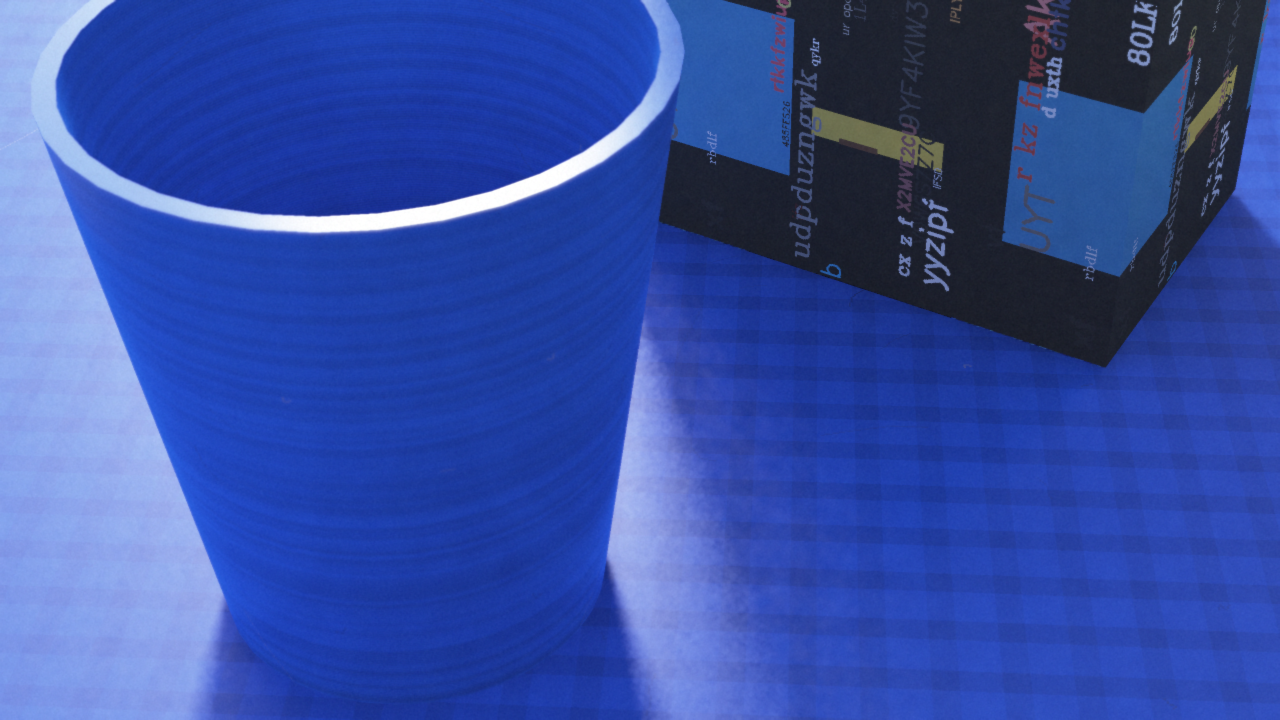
From the camera, how far is the cup at <386, 351>? A rough figure will do. Answer: about 243 mm
farther from camera: the spot at pixel <327, 270> or the spot at pixel <164, 673>? Answer: the spot at pixel <164, 673>
Is it more than 500 mm from the camera to the spot at pixel <904, 353>? Return a boolean. Answer: false
Determine whether the spot at pixel <139, 260> is positioned farther from the camera than the spot at pixel <909, 209>. Return a boolean. Answer: false
Is the spot at pixel <940, 49> in excess of 200 mm from the lens? Return a boolean. Answer: true
camera to the spot at pixel <1096, 354> distance pls
A rough figure will do. Answer: about 351 mm
